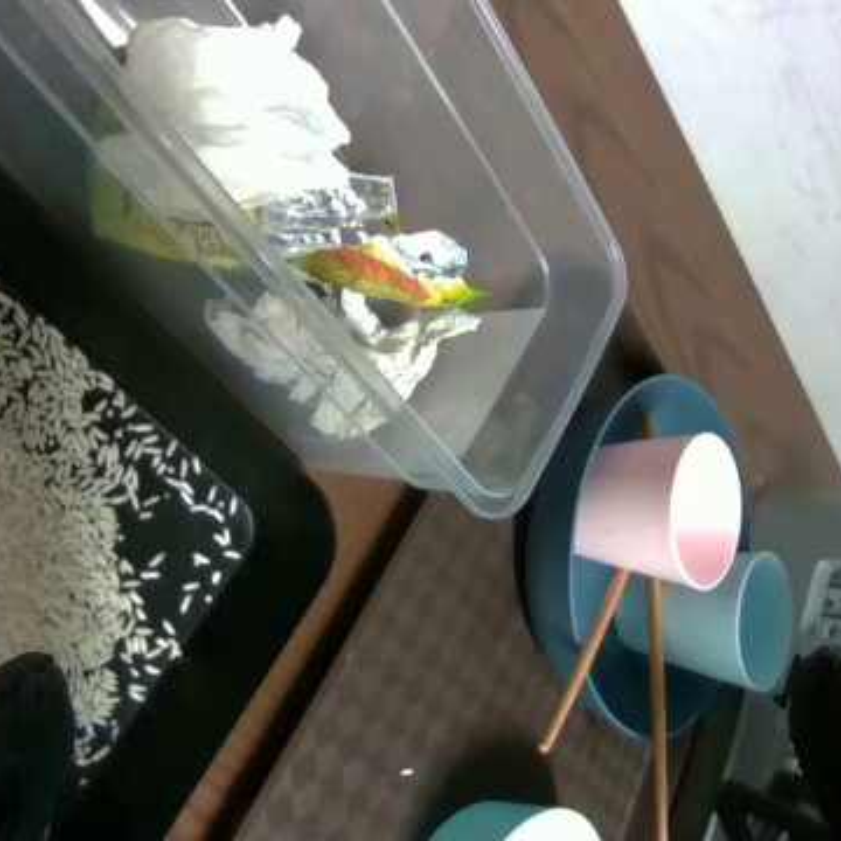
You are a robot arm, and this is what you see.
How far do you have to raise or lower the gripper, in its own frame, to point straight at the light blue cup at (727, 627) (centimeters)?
19.7 down

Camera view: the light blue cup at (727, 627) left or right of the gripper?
right

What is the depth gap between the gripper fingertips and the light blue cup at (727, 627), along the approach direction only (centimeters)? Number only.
23.6

